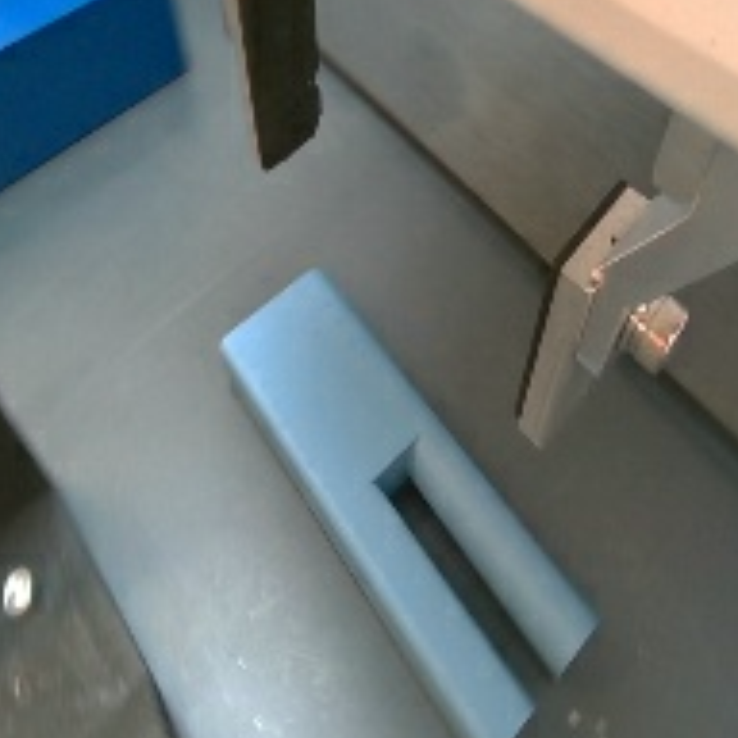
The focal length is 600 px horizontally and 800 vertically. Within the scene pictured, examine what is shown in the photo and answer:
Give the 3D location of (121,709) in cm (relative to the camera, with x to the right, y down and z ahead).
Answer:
(-7.8, 8.1, 18.8)

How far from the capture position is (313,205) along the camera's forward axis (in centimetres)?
30.1

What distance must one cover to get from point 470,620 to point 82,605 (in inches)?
5.16

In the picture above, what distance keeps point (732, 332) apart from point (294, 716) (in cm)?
19.5

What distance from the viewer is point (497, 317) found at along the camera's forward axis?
0.269m

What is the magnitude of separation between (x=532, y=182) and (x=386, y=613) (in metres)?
0.163

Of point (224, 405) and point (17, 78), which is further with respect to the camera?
point (17, 78)

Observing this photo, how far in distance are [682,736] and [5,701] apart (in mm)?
217

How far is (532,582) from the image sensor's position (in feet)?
0.640

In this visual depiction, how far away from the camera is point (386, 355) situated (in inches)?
9.33

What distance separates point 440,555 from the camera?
0.719ft

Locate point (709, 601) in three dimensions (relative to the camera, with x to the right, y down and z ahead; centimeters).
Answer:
(12.1, 6.2, 21.0)

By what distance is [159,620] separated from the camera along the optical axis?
20.9 centimetres

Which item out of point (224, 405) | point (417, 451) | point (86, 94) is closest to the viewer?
point (417, 451)

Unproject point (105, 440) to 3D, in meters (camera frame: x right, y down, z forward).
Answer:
(-0.106, 0.022, 0.242)

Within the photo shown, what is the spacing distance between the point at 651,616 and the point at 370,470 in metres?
0.106

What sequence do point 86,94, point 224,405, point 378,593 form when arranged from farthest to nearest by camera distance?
point 86,94 → point 224,405 → point 378,593

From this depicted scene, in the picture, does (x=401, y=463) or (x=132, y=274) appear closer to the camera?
(x=401, y=463)

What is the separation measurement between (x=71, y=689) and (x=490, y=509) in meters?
0.144

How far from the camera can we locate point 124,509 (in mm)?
228

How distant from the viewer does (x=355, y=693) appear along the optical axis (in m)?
0.198

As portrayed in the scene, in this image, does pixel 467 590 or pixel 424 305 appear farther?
pixel 424 305

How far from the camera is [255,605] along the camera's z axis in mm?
211
